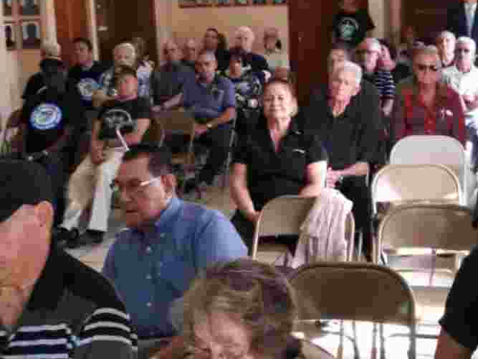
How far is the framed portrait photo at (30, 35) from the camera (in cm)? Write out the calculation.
Endpoints: (30, 19), (30, 49)
True size ~ 30.9 cm
Size in the image = 49 - 19 = 30 px
Focal length ~ 810 px
Distance from the camera = focal length * true size / size in the image = 810 * 30.9 / 30 = 834.3 cm
